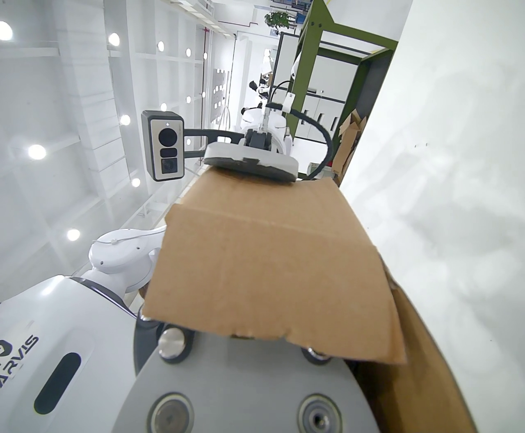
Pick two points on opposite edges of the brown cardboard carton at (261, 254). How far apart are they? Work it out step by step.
True span ≈ 7.5 cm
Edge pixels: (164, 236), (386, 277)
Span in the image = √((386 - 164)² + (277 - 236)²) = 226 px
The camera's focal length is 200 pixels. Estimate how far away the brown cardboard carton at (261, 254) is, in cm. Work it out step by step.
Depth = focal length · true span / span in the image = 200 · 7.5 / 226 = 6.6 cm
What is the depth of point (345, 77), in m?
1.118
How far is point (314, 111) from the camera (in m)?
1.623
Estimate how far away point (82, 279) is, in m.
0.353
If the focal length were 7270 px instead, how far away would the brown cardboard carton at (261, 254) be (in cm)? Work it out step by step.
Depth = focal length · true span / span in the image = 7270 · 7.5 / 226 = 241.3 cm
